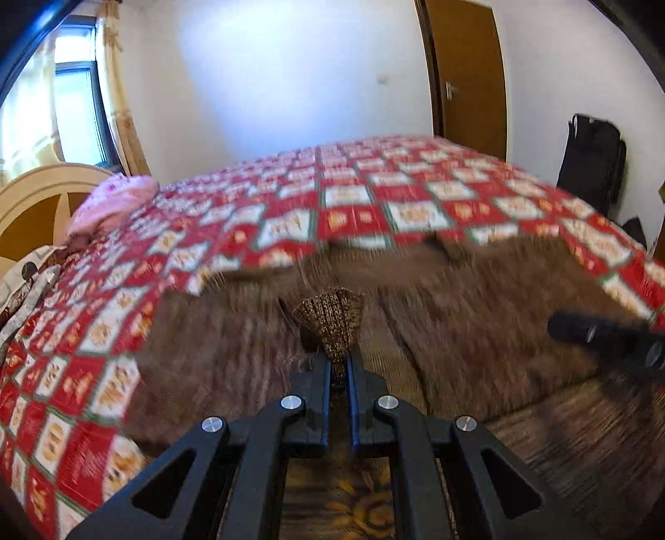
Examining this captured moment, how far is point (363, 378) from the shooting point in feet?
0.303

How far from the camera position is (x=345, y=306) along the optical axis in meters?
0.126

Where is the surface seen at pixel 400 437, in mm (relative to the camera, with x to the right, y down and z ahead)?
(18, 43, 61)

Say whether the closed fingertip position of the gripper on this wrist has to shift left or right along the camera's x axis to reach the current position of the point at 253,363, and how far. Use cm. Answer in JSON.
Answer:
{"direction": "left", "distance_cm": 5.2}

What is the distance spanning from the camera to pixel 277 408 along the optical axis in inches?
2.86

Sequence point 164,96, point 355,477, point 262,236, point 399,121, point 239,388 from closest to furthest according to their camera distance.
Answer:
point 355,477 < point 239,388 < point 262,236 < point 164,96 < point 399,121

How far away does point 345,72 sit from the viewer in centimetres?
145.5

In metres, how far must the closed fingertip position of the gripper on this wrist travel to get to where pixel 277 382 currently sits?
0.042

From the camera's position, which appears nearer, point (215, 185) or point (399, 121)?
point (215, 185)

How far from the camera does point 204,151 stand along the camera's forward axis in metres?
1.575

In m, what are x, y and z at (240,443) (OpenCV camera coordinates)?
(-0.028, 0.046, 0.060)

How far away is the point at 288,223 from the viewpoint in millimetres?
319

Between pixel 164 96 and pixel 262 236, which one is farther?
pixel 164 96

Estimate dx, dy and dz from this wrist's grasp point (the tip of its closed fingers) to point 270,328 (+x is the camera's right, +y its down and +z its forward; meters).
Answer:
(-0.045, -0.004, 0.043)

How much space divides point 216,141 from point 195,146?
0.560ft

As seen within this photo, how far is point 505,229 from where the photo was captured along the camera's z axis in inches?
9.38

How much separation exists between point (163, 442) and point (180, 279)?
0.648 ft

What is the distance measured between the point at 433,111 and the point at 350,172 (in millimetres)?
1936

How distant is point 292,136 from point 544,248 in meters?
1.923

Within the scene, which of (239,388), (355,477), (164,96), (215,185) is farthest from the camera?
(164,96)

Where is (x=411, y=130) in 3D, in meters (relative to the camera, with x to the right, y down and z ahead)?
(0.648, -1.304, 1.817)

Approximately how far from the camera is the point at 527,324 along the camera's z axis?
0.476ft

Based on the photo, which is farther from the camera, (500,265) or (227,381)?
(500,265)

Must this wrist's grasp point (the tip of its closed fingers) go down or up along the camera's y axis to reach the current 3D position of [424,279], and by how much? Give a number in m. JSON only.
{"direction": "up", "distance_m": 0.039}

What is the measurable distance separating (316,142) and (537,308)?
1982mm

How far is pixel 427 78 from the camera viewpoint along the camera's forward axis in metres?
1.546

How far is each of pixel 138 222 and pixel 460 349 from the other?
819 mm
